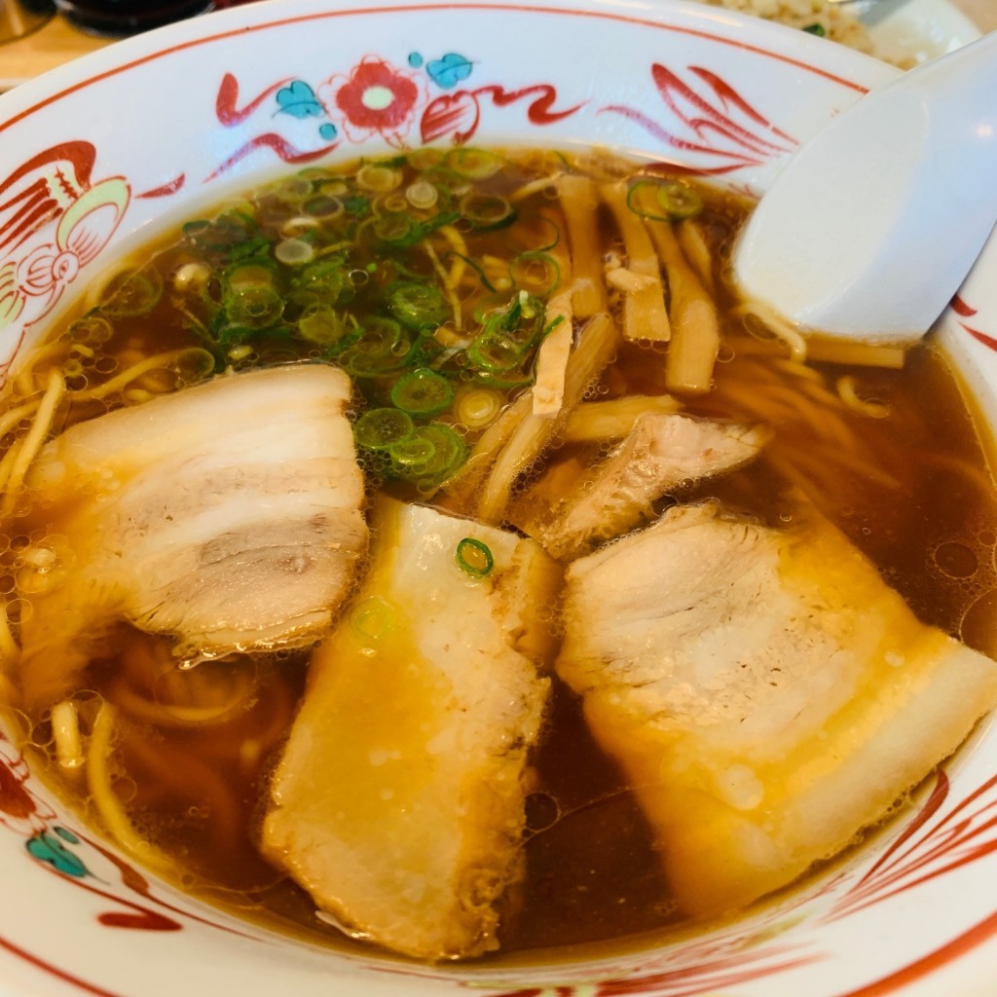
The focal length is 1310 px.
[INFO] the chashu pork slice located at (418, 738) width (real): 0.04 meters
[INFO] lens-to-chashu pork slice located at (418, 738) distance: 0.23 meters
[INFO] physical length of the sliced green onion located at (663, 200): 0.02 meters
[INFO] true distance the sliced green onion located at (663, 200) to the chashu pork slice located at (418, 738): 0.15 meters
